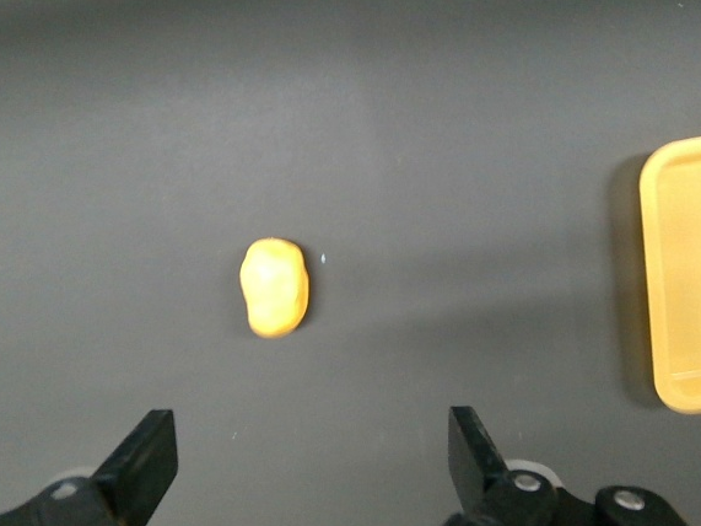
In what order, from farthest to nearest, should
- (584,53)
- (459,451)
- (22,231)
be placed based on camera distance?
1. (22,231)
2. (584,53)
3. (459,451)

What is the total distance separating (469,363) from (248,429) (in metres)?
0.248

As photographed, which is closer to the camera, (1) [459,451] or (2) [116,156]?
(1) [459,451]

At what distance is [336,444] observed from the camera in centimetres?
51.7

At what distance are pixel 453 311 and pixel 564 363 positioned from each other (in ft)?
0.421

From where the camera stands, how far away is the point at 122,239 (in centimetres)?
48.1

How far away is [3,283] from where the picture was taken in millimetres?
492

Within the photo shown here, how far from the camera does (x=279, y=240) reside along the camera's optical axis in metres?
0.459

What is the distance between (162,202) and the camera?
0.474 m

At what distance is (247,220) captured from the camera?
1.561ft

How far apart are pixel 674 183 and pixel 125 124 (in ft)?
1.748

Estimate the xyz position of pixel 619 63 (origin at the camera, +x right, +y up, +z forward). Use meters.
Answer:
(0.251, 0.186, 0.442)

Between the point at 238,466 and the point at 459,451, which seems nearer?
the point at 459,451

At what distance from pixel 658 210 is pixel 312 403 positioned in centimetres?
39.5

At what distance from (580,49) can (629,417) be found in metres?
0.375

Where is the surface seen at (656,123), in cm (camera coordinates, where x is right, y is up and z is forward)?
(29.0, 13.2, 45.0)

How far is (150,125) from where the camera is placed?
18.14 inches

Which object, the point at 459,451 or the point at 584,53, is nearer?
the point at 459,451

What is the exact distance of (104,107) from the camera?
0.458 meters

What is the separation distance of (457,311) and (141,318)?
12.94 inches

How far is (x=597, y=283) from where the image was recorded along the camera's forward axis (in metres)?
0.479

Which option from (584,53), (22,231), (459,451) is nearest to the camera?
(459,451)

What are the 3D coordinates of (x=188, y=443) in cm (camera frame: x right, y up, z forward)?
(-17.9, -19.8, 52.1)
